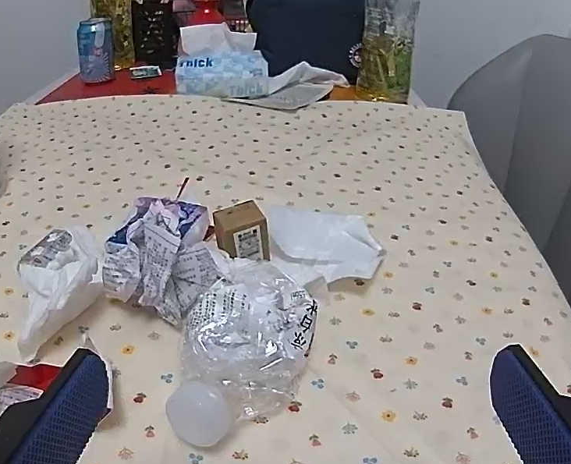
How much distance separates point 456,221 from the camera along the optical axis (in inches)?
16.93

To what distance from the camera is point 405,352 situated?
29.2cm

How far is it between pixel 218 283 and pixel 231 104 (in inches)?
16.07

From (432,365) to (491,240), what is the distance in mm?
170

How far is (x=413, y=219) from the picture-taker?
1.400ft

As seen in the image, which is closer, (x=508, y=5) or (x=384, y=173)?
(x=384, y=173)

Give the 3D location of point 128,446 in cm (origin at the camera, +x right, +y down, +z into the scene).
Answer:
(-8.3, 11.3, 22.5)

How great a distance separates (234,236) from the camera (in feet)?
1.066

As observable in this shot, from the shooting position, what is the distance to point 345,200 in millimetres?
453

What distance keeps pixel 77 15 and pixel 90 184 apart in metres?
0.791

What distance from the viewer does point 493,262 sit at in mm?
375

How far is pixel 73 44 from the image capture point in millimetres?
1046

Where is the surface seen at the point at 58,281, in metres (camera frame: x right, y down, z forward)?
(-0.143, 0.032, 0.279)

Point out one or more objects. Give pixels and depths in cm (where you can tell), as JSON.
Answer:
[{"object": "crushed clear plastic bottle", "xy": [250, 335]}, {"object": "small red-and-white wrapper", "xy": [15, 386], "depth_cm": 23.1}, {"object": "limp white tissue", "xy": [328, 242], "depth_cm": 36.6}, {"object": "small square cardboard box", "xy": [243, 230], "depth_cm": 32.5}, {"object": "wrinkled white bag", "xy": [54, 288], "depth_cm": 27.8}, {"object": "smooth white round cap", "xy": [199, 413], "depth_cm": 21.2}]

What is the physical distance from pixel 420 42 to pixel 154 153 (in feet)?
2.699

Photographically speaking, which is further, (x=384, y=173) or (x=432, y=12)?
(x=432, y=12)

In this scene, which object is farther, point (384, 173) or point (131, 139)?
point (131, 139)

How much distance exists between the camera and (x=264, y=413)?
0.250 meters
